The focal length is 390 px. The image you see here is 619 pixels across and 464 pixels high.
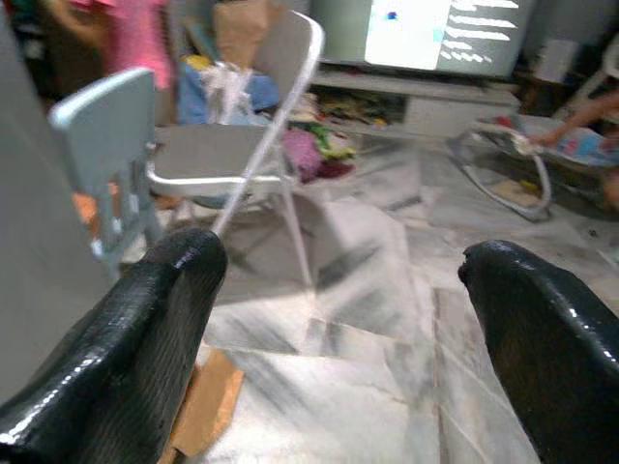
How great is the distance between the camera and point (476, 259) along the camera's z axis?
0.326 feet

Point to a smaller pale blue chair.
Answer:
(102, 145)

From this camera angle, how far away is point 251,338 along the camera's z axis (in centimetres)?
103.7

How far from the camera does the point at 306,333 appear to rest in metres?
1.067

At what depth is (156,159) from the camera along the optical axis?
974mm

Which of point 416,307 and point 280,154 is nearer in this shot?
point 280,154

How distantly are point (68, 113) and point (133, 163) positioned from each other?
0.259 meters

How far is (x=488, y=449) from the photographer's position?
87.1 cm

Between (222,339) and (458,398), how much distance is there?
0.614 meters

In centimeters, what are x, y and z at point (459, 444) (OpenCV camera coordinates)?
(33.6, 48.8, 87.2)

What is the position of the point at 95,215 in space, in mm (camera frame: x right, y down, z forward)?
(-469, -26, 849)

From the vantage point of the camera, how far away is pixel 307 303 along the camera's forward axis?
115.8 cm

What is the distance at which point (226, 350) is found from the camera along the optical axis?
1.000 meters

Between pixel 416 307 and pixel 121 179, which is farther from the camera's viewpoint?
pixel 416 307

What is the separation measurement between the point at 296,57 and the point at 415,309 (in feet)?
2.561

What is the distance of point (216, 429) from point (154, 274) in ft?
2.909

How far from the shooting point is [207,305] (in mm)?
96

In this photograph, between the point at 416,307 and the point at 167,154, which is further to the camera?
the point at 416,307
